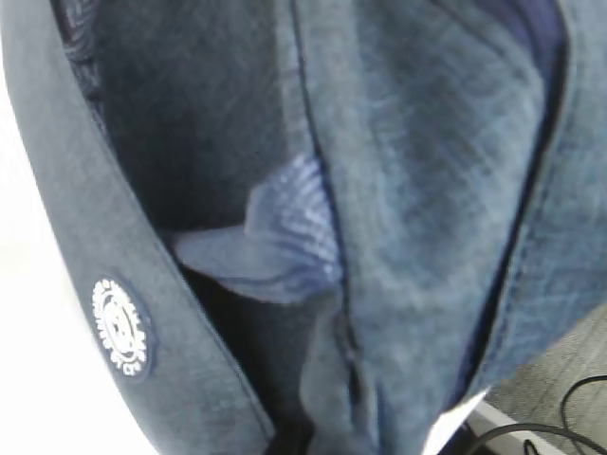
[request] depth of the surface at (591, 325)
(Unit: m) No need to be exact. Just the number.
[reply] 1.01
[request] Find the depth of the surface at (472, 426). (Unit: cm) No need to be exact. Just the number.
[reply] 62
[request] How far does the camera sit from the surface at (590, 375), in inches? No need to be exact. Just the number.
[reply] 39
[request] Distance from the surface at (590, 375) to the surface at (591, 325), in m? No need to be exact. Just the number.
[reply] 0.10
